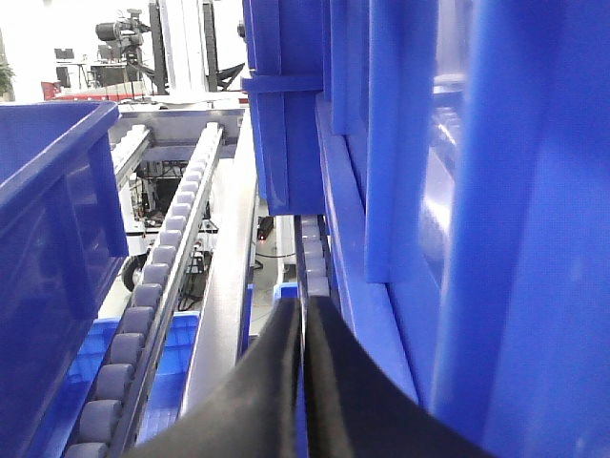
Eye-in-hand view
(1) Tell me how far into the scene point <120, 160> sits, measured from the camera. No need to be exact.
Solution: ~33 in.
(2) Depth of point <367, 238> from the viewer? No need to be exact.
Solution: ~8 in.
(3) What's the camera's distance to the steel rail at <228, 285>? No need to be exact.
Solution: ~18 in.
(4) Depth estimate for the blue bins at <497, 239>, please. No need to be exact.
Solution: ~4 in.
